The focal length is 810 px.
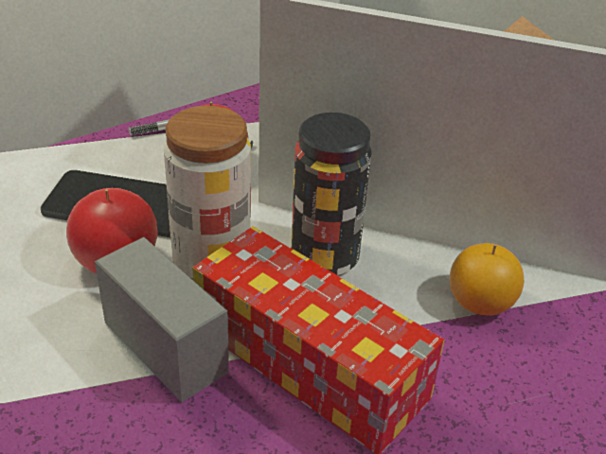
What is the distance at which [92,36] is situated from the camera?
115.4 centimetres

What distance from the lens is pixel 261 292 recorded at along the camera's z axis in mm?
620

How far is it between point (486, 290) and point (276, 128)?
0.243m

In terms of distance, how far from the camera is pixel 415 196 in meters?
0.756

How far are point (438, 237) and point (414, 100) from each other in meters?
0.149

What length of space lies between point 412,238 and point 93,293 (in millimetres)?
302

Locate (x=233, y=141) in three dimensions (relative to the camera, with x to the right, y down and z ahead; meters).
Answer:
(-0.054, -0.067, 0.631)

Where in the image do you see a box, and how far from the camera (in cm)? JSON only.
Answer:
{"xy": [322, 338], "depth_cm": 58.7}

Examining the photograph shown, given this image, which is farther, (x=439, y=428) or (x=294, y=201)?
(x=294, y=201)

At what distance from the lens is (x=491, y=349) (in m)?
0.680

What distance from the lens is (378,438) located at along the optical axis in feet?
1.913

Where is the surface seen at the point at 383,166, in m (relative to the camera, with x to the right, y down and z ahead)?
(0.074, -0.055, 0.746)

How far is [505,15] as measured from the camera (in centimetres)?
88.4

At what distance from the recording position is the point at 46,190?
0.818 m

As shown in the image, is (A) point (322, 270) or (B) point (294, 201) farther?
(B) point (294, 201)

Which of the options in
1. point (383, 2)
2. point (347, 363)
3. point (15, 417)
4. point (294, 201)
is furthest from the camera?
point (383, 2)

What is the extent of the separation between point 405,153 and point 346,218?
3.52 inches

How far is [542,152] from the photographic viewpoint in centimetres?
68.9

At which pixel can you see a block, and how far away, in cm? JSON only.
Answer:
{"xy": [164, 318], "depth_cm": 59.2}

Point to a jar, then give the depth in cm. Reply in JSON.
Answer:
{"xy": [330, 189], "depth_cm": 66.8}
